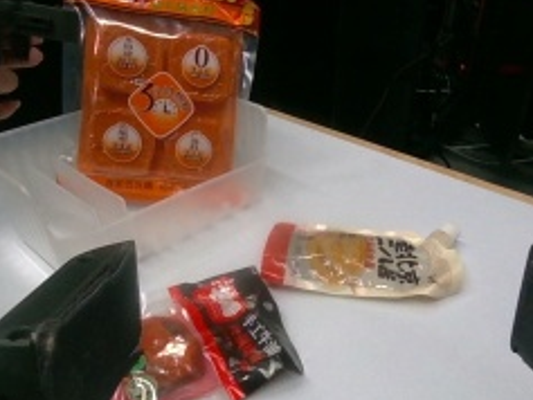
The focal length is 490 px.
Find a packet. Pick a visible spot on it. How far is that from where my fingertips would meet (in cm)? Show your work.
Where the fingertips would meet: at (316, 277), depth: about 11.2 cm
Packet: at (327, 259), depth: about 39.8 cm
Forward = object depth - fingertip depth = 39.8 - 11.2 = 28.6 cm
Right of the fingertips: about 3.1 cm
Down from the fingertips: about 0.2 cm
Distance = sqrt(forward^2 + right^2 + down^2) = sqrt(28.6^2 + 3.1^2 + 0.2^2) = 28.8 cm
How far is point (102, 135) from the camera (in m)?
0.462
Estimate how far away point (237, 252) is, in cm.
43.6
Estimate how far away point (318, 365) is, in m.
0.330
